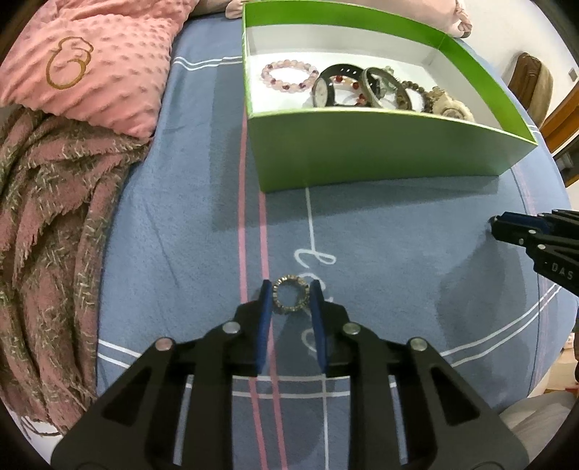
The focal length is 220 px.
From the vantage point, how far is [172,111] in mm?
171

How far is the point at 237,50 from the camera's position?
21.1cm

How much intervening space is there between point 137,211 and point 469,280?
0.27 meters

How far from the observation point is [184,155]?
0.16m

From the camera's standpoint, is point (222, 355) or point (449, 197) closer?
point (222, 355)

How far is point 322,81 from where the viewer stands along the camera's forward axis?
146 mm

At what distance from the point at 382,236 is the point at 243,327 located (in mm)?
110

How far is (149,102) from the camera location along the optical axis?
14.7 cm

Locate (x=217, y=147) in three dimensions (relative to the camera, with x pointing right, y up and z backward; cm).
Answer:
(-5.7, 6.6, -16.3)

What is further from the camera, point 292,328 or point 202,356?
point 292,328

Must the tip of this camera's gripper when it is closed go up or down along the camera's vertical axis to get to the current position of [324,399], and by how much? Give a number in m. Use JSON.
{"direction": "down", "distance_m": 0.075}

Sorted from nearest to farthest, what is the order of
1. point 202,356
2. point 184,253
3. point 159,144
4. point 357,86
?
1. point 202,356
2. point 184,253
3. point 159,144
4. point 357,86

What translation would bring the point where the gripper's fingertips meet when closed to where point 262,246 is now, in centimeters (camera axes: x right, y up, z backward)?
(-1.7, 2.4, -1.1)

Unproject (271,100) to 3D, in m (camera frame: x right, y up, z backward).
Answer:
(-0.016, 0.118, -0.177)

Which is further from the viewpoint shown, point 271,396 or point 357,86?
point 357,86

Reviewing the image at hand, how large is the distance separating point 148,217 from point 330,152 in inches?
5.38

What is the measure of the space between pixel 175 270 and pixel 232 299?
0.146 feet

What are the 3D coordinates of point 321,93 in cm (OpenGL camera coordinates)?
(2.6, 11.0, -15.3)

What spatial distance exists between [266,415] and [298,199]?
151 mm

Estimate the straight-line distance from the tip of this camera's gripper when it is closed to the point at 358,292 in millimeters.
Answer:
45

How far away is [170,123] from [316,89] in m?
0.13

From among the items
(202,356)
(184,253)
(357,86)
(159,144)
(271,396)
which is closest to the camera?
(202,356)

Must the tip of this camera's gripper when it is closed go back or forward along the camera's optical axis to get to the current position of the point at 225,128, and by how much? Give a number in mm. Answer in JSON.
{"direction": "forward", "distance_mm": 38}

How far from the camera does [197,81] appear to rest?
19.0cm

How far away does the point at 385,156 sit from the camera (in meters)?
0.12

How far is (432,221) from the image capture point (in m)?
0.15

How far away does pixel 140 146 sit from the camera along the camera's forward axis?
5.93 inches
